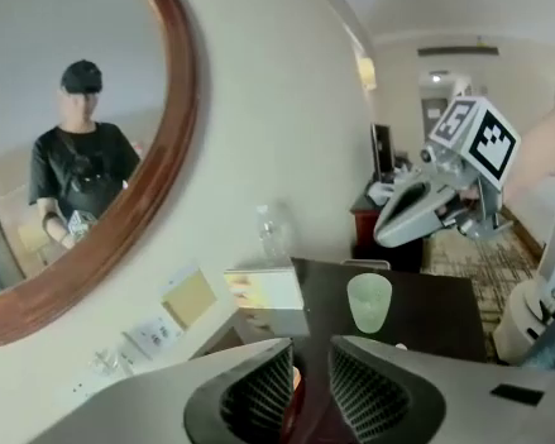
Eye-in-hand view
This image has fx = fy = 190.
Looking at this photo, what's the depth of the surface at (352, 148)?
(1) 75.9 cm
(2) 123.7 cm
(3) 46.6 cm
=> 2
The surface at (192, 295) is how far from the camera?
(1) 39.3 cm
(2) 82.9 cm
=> 1
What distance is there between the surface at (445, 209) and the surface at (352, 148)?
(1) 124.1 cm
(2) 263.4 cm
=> 1
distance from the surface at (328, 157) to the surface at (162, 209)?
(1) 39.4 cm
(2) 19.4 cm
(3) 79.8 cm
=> 3
